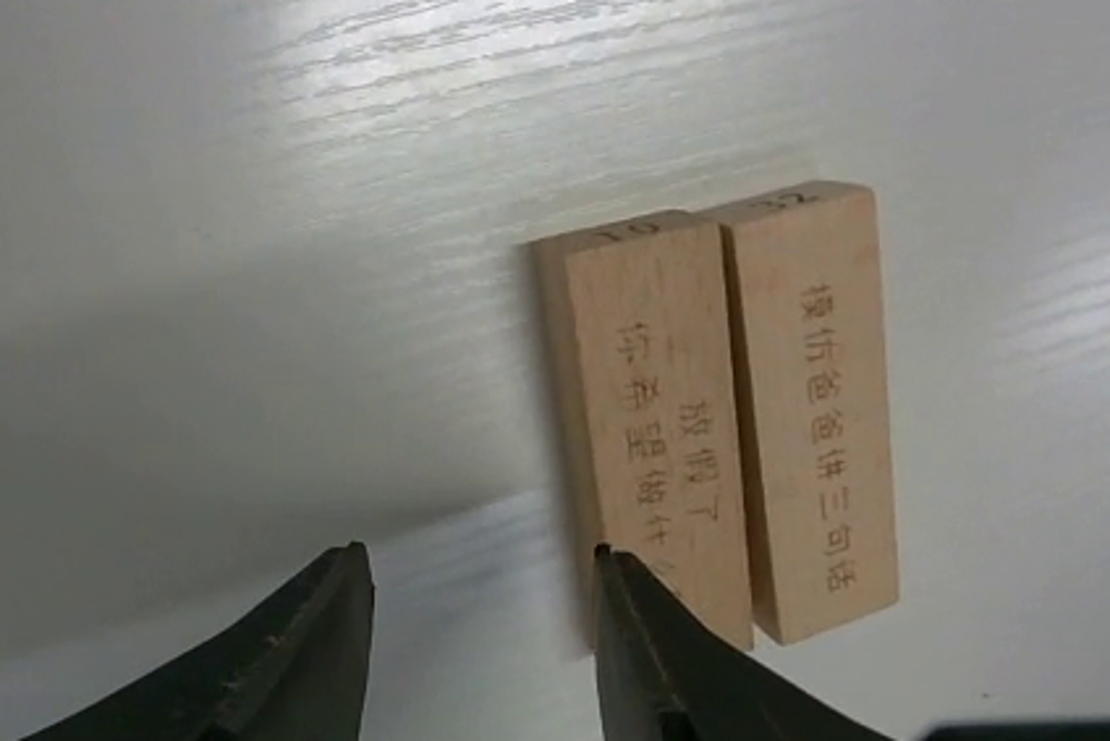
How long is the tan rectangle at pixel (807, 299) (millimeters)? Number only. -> 75
